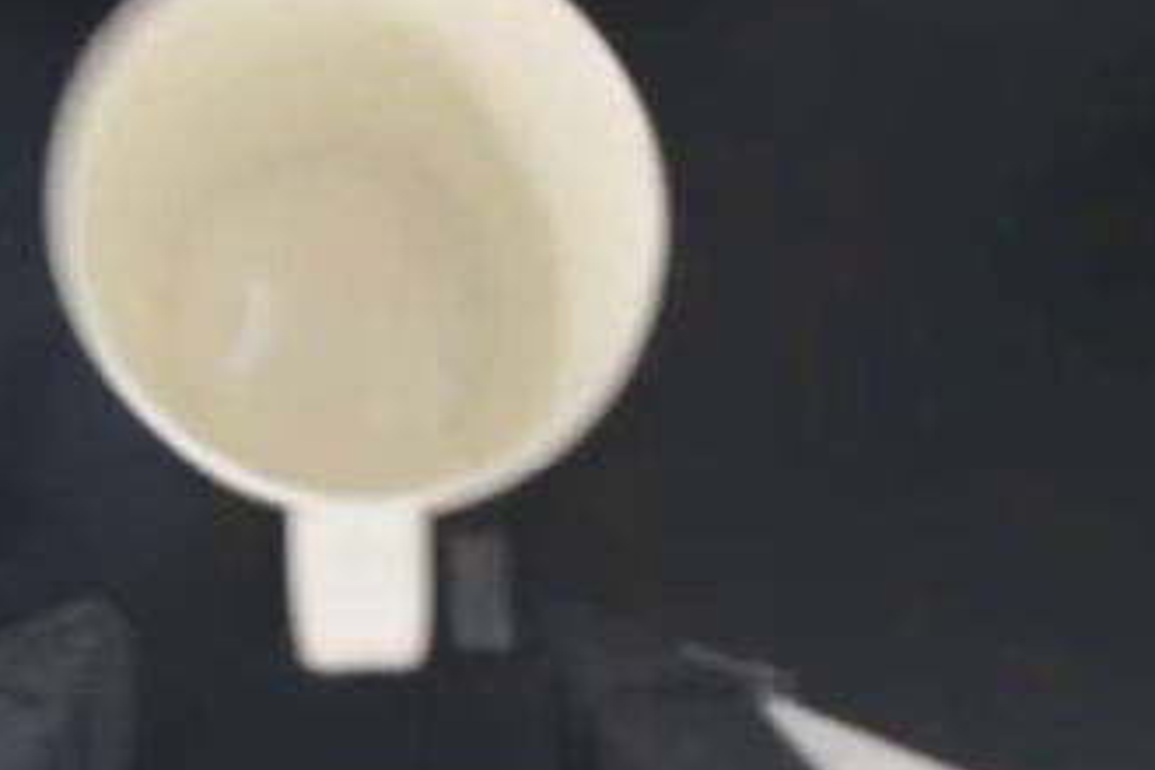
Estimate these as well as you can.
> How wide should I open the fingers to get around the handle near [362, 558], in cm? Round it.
2 cm
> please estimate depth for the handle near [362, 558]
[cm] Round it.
30 cm
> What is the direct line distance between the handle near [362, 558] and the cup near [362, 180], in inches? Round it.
4 in
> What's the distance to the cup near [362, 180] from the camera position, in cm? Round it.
37 cm
